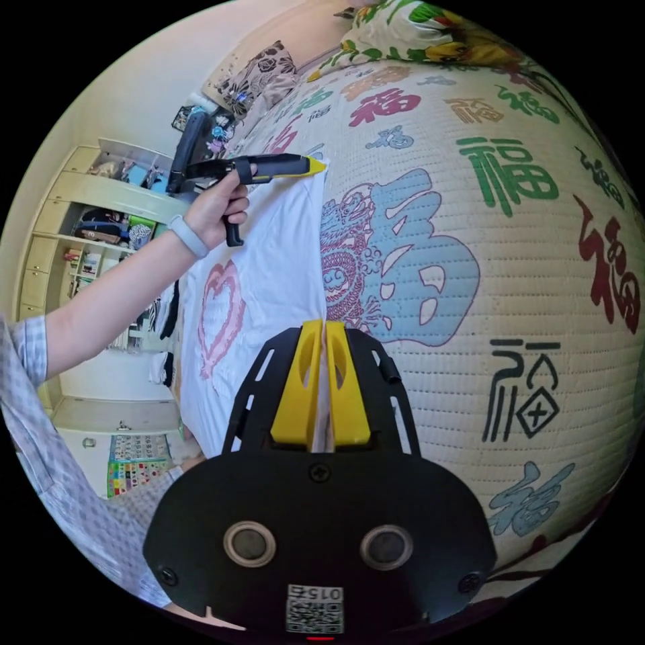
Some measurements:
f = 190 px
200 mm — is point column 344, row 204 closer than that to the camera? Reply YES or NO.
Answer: YES
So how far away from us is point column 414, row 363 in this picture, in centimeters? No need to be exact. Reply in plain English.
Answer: The depth of point column 414, row 363 is 11 cm.
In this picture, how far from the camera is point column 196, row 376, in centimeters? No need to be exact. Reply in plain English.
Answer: The camera is separated from point column 196, row 376 by 37 cm.
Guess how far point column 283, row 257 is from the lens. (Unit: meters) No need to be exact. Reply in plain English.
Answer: The camera is separated from point column 283, row 257 by 0.20 m.
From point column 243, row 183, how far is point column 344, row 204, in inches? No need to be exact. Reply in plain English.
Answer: From point column 243, row 183 to point column 344, row 204 it is 5 in.
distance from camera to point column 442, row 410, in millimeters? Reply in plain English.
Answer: The camera sees point column 442, row 410 at a depth of 98 mm.
